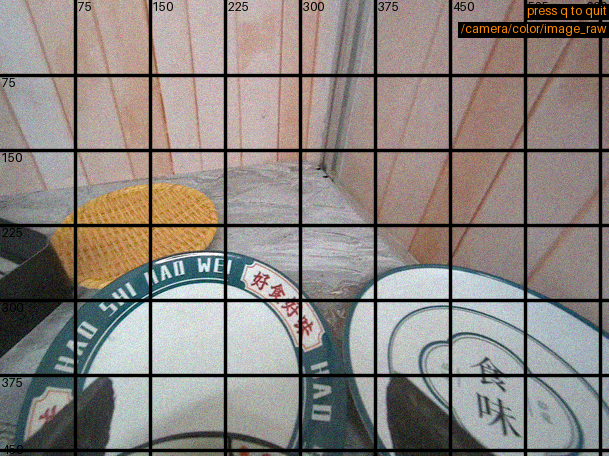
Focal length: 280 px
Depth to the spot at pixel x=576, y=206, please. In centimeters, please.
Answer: 26.0 centimeters
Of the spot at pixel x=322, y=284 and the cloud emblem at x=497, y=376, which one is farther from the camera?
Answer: the spot at pixel x=322, y=284
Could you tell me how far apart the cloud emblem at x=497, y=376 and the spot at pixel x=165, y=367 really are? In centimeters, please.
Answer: 23.9 centimeters
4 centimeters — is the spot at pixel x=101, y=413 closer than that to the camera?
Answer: no
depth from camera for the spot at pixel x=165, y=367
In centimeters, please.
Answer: 19.2 centimeters
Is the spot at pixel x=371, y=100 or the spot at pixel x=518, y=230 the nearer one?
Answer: the spot at pixel x=518, y=230
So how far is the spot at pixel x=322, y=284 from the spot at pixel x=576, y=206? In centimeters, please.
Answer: 20.0 centimeters
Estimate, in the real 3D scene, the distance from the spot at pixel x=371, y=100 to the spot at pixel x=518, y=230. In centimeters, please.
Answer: 25.0 centimeters
